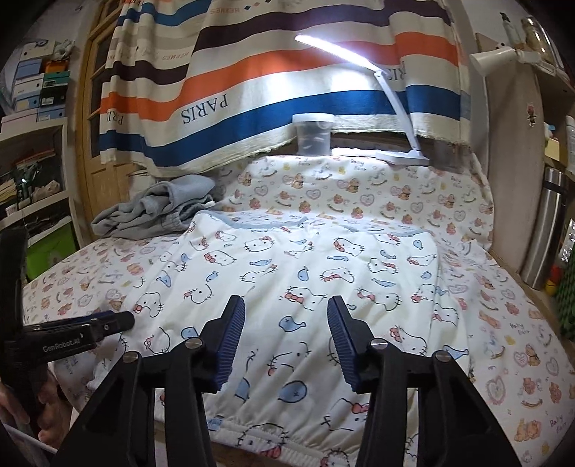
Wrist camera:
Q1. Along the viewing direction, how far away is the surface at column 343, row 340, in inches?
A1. 3.3 in

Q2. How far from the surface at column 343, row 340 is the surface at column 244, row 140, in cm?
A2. 50.9 cm

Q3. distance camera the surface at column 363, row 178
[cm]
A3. 49.1 cm

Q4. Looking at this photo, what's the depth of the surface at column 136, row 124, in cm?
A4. 57.3 cm

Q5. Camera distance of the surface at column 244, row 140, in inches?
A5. 19.6 in

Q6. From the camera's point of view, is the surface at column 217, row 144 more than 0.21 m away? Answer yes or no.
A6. yes

